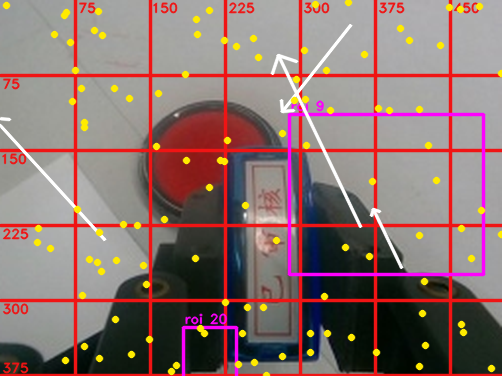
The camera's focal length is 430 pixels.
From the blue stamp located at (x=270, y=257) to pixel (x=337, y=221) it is 16 millimetres.
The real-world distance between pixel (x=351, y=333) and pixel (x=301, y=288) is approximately 15 millimetres.
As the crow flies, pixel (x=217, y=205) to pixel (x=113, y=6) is 228 millimetres.
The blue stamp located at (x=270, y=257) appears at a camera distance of 91 millimetres.
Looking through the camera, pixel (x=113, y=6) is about 272 millimetres away.
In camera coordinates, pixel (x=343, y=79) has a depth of 246 millimetres.
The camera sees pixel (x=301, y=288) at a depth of 90 millimetres.
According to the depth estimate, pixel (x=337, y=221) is 87 millimetres from the camera.
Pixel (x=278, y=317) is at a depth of 88 millimetres.
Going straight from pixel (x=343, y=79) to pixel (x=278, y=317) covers 186 millimetres.
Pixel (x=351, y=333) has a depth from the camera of 78 millimetres.
